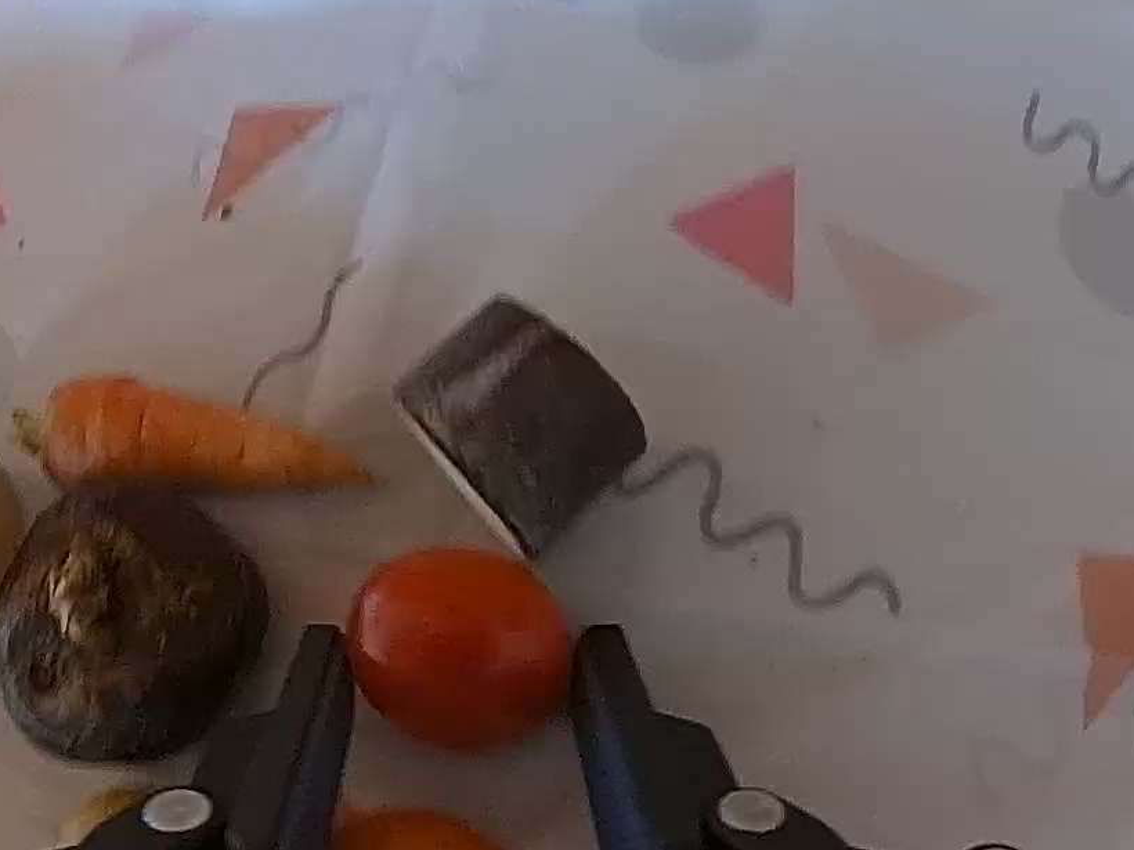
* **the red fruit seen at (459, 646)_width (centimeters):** 3.0
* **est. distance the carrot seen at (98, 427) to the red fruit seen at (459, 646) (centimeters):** 7.1
